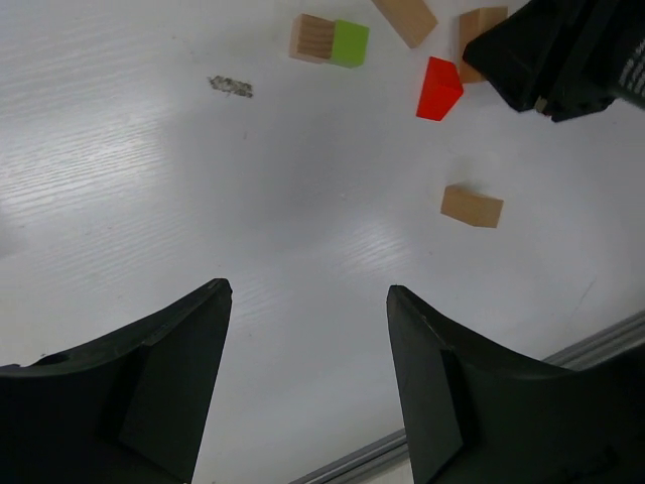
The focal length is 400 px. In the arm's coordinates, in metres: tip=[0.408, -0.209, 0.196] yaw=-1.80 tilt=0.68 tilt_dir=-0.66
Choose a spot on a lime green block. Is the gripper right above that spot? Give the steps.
Lime green block: pixel (350, 35)
Where the gripper would land: (244, 207)
Offset right in the image ~ 0.075 m
Offset up in the image ~ 0.122 m
Image right, in the arm's axes = (cos(yaw), sin(yaw)) = (cos(-1.80), sin(-1.80)) = (-0.227, -0.974)
Image up, in the arm's axes = (-sin(yaw), cos(yaw)) = (0.974, -0.227)
Move = offset right * image right + offset up * image up = 0.075 * (-0.227, -0.974) + 0.122 * (0.974, -0.227) = (0.102, -0.101) m
New position = tip + move = (0.408, -0.209) + (0.102, -0.101) = (0.510, -0.310) m
Distance to move = sqrt(0.102**2 + (-0.101)**2) = 0.144 m
Lined up (within 0.02 m)? 0.144 >= 0.02, so no
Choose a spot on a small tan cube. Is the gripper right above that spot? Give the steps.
Small tan cube: pixel (465, 206)
Where the gripper would land: (244, 207)
Offset right in the image ~ 0.182 m
Offset up in the image ~ -0.003 m
Image right, in the arm's axes = (cos(yaw), sin(yaw)) = (cos(-1.80), sin(-1.80)) = (-0.227, -0.974)
Image up, in the arm's axes = (-sin(yaw), cos(yaw)) = (0.974, -0.227)
Move = offset right * image right + offset up * image up = 0.182 * (-0.227, -0.974) + (-0.003) * (0.974, -0.227) = (-0.044, -0.177) m
New position = tip + move = (0.408, -0.209) + (-0.044, -0.177) = (0.364, -0.386) m
Distance to move = sqrt((-0.044)**2 + (-0.177)**2) = 0.182 m
Lined up (within 0.02 m)? 0.182 >= 0.02, so no
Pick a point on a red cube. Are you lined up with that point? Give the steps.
Red cube: pixel (441, 91)
Where the gripper would land: (244, 207)
Offset right in the image ~ 0.156 m
Offset up in the image ~ 0.090 m
Image right, in the arm's axes = (cos(yaw), sin(yaw)) = (cos(-1.80), sin(-1.80)) = (-0.227, -0.974)
Image up, in the arm's axes = (-sin(yaw), cos(yaw)) = (0.974, -0.227)
Move = offset right * image right + offset up * image up = 0.156 * (-0.227, -0.974) + 0.090 * (0.974, -0.227) = (0.052, -0.172) m
New position = tip + move = (0.408, -0.209) + (0.052, -0.172) = (0.460, -0.381) m
Distance to move = sqrt(0.052**2 + (-0.172)**2) = 0.180 m
Lined up (within 0.02 m)? 0.180 >= 0.02, so no
